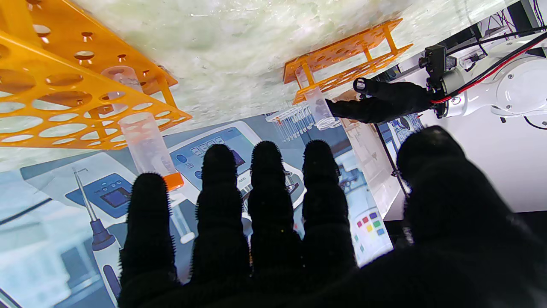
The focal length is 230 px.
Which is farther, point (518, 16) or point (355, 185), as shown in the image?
point (355, 185)

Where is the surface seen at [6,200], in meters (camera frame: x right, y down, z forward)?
(-0.498, 0.086, 0.428)

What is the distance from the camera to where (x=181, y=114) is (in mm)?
252

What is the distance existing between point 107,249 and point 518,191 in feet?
14.109

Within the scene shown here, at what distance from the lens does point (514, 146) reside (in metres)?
2.758

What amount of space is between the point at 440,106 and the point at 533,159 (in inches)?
144.18

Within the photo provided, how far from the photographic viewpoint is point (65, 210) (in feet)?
1.569

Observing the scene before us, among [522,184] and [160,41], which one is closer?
[160,41]

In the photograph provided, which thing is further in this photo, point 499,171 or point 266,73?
point 499,171

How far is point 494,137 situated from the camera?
112.83 inches

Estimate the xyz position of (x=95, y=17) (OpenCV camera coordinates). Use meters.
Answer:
(-0.119, -0.092, 0.155)

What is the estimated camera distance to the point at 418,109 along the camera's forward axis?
15.13 inches

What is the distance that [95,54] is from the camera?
180 mm

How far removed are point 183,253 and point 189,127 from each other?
319 millimetres

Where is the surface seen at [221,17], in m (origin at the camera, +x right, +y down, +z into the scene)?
(-0.045, -0.123, 0.209)

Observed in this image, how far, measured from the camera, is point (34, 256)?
0.425m

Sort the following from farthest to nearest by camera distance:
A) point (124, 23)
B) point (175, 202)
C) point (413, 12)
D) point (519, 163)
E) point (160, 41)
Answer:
point (519, 163)
point (175, 202)
point (413, 12)
point (160, 41)
point (124, 23)

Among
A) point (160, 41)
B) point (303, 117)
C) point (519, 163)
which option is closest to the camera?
point (160, 41)

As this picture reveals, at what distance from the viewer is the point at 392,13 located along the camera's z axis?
35.9cm

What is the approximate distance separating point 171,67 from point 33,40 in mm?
160

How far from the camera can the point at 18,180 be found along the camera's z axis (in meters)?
0.446

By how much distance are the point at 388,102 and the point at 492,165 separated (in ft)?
12.275

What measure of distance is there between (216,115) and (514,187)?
4.081 metres
